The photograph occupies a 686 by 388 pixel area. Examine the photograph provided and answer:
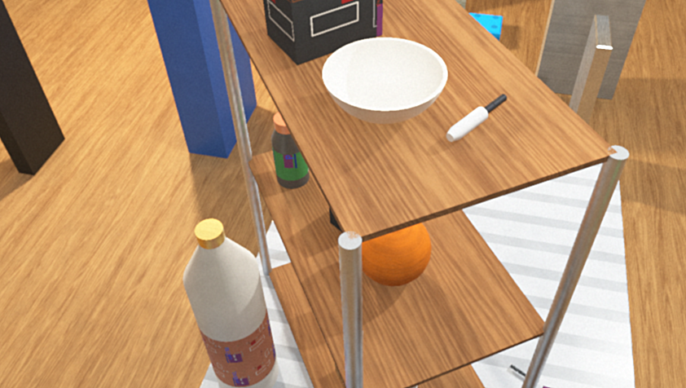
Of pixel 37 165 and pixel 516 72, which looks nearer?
pixel 516 72

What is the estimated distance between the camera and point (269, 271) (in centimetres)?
101.4

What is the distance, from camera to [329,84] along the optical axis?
0.500m

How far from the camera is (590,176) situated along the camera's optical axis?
3.802 feet

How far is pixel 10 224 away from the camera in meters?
2.076

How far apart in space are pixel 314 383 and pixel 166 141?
5.429 feet

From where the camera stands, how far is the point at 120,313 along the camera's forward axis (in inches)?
71.67

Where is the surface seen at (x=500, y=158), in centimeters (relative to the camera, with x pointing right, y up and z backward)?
(11.8, 2.7, -47.3)

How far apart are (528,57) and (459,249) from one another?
84.06 inches

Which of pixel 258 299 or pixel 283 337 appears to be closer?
pixel 258 299

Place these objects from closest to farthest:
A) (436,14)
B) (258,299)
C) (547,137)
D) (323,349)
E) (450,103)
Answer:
(547,137)
(450,103)
(436,14)
(258,299)
(323,349)

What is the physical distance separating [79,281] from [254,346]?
1.310 meters

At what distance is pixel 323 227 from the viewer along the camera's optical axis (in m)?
0.757

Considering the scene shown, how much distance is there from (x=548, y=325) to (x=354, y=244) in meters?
0.311

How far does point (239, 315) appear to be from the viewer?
0.731 metres

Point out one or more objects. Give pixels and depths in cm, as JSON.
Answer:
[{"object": "bottle", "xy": [230, 310], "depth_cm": 71.8}, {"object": "plug", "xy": [473, 119], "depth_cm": 49.0}, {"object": "bowl", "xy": [384, 79], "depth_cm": 53.8}]

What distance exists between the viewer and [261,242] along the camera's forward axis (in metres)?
0.961

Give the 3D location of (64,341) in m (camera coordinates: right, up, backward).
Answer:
(-0.777, -0.410, -1.761)
